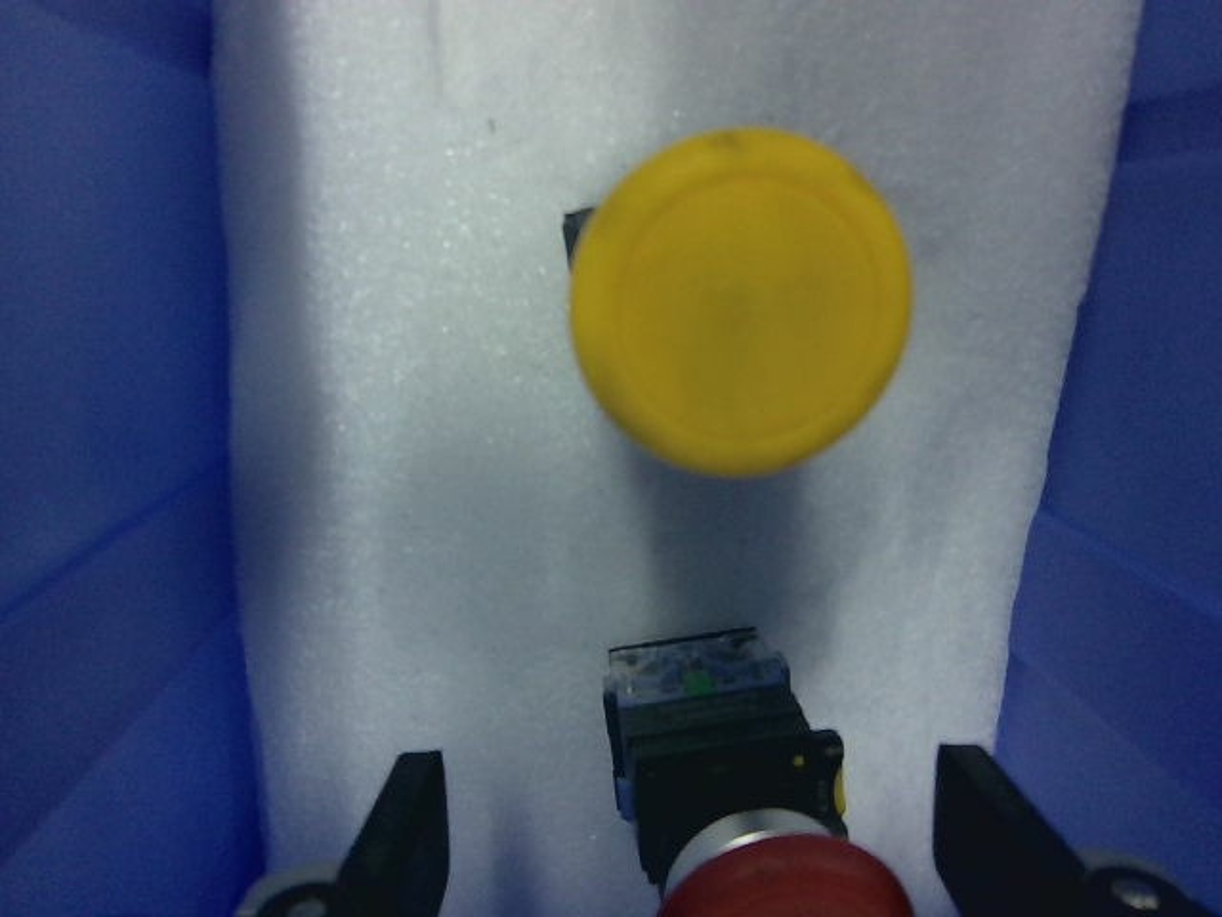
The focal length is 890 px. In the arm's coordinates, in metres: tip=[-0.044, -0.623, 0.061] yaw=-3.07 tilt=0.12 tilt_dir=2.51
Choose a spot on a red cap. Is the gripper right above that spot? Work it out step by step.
Red cap: at (799, 874)
Where the gripper would land: (684, 779)
Error right in the image ≈ 0.008 m
Error up in the image ≈ 0.011 m (measured in the arm's xy plane; from this camera angle, the point appears below the landing spot)
Image right, in the arm's axes = (cos(yaw), sin(yaw)) = (cos(-3.07), sin(-3.07)) = (-0.997, -0.072)
Image up, in the arm's axes = (-sin(yaw), cos(yaw)) = (0.072, -0.997)
Move = error right · image right + error up · image up = 0.008 · (-0.997, -0.072) + 0.011 · (0.072, -0.997) = (-0.007, -0.012) m
New position = tip + move = (-0.044, -0.623) + (-0.007, -0.012) = (-0.051, -0.635) m
Distance to move = √((-0.007)² + (-0.012)²) = 0.014 m
Lined up (within 0.02 m)? 0.014 < 0.02, so yes
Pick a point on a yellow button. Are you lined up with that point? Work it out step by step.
Yellow button: at (739, 297)
Where the gripper would land: (684, 779)
Error right in the image ≈ -0.002 m
Error up in the image ≈ 0.086 m
Image right, in the arm's axes = (cos(yaw), sin(yaw)) = (cos(-3.07), sin(-3.07)) = (-0.997, -0.072)
Image up, in the arm's axes = (-sin(yaw), cos(yaw)) = (0.072, -0.997)
Move = error right · image right + error up · image up = -0.002 · (-0.997, -0.072) + 0.086 · (0.072, -0.997) = (0.008, -0.086) m
New position = tip + move = (-0.044, -0.623) + (0.008, -0.086) = (-0.036, -0.709) m
Distance to move = √(0.008² + (-0.086)²) = 0.086 m
Lined up (within 0.02 m)? 0.086 ≥ 0.02, so no
